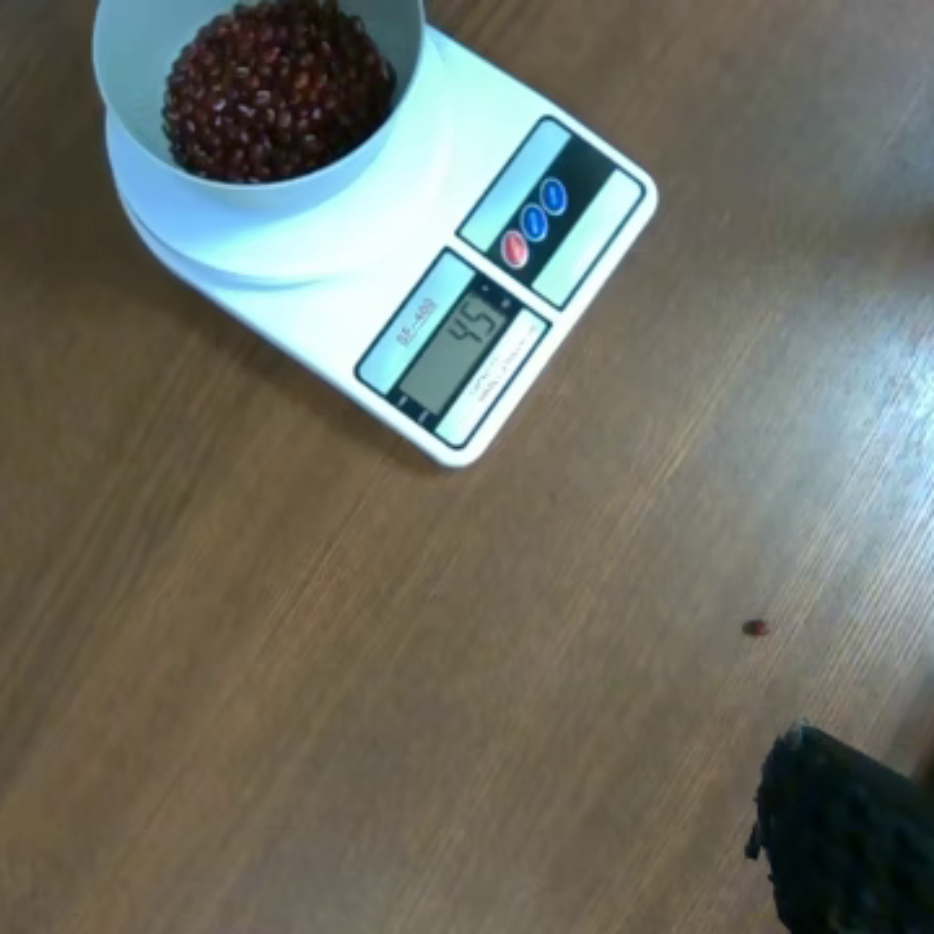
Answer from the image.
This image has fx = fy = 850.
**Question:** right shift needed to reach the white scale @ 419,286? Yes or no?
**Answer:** Yes

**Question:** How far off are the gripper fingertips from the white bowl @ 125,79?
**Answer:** 30.1 cm

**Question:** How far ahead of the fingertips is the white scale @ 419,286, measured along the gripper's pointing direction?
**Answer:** 27.6 cm

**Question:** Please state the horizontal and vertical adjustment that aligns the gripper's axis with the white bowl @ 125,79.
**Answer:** Left 9.7 cm, up 6.5 cm

